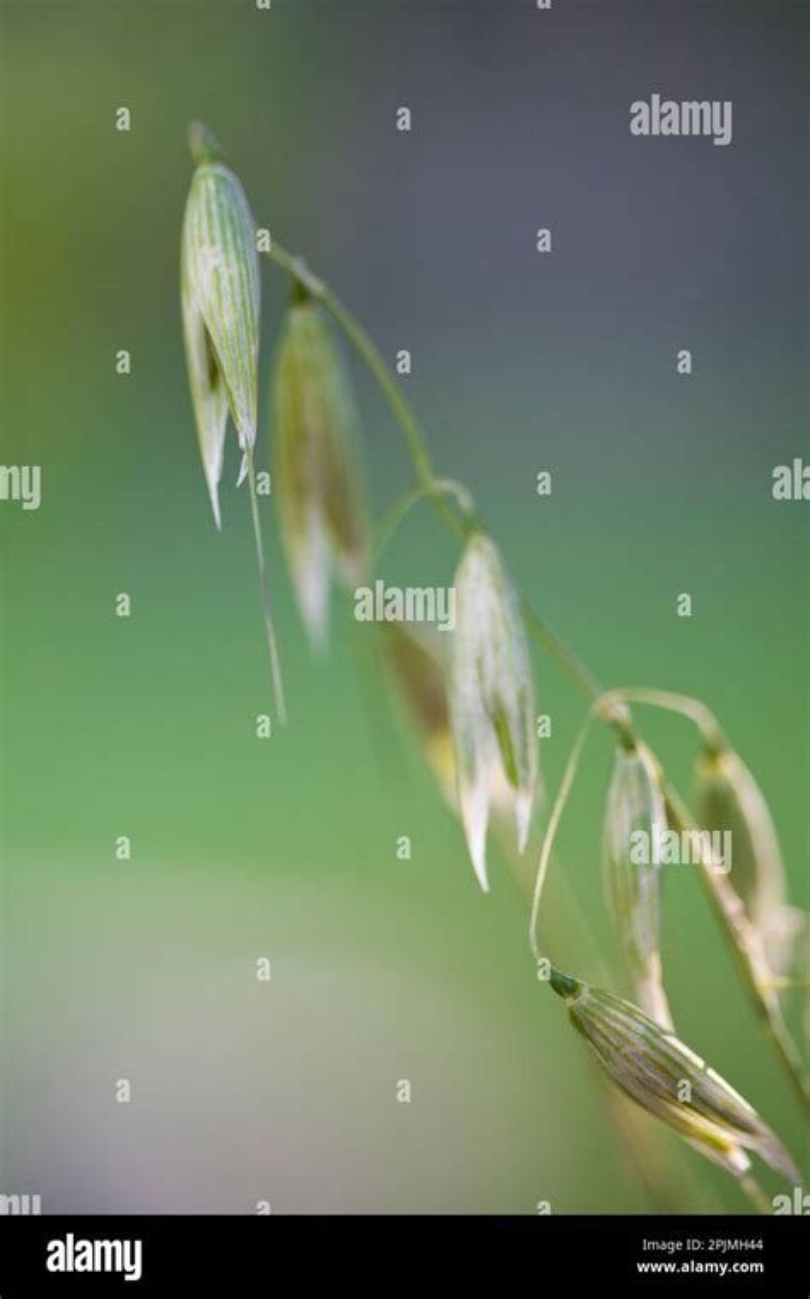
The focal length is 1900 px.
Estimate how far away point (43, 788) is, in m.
0.171
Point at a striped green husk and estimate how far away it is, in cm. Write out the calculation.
Pixel: (219, 313)
Opposite edges: (216, 166), (216, 511)
Size in the image = 511 - 166 = 345 px
Real size: about 2.2 cm
Distance = focal length * real size / size in the image = 1900 * 2.2 / 345 = 12.1 cm
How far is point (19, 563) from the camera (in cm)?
17.6
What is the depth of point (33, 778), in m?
0.171
